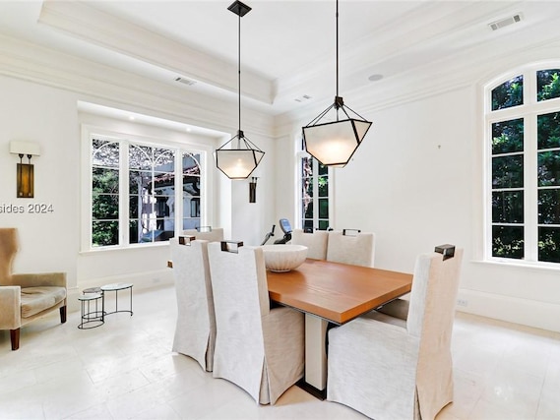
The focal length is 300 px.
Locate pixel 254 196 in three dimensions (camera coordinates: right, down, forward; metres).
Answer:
(-0.51, -0.28, 6.09)

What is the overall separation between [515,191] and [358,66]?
2.53 metres

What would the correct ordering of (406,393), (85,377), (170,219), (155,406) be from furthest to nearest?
(170,219), (85,377), (155,406), (406,393)

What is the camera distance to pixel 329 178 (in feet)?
17.6

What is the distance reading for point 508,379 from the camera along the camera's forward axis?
87.5 inches

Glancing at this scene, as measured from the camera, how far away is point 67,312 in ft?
12.7

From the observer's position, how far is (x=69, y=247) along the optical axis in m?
4.01

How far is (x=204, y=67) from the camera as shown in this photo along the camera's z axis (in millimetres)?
4539

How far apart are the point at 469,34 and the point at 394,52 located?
0.82m

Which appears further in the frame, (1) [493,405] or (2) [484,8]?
(2) [484,8]

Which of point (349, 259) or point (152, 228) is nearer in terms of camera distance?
point (349, 259)

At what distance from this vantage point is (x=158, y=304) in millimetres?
4184

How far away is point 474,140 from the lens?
3.68m

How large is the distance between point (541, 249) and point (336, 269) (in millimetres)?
2520

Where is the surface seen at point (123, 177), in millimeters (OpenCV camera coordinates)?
(-2536, -528, 5004)

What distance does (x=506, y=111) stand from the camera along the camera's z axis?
3.51 m

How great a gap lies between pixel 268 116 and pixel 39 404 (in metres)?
5.45

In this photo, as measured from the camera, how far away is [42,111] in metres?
3.82

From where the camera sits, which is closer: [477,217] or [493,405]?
[493,405]

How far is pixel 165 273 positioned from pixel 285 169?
3032 mm

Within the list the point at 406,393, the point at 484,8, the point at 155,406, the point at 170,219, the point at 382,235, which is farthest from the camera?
the point at 170,219

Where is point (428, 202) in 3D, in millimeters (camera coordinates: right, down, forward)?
(2062, -109, 4099)

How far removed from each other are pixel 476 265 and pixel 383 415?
2710mm
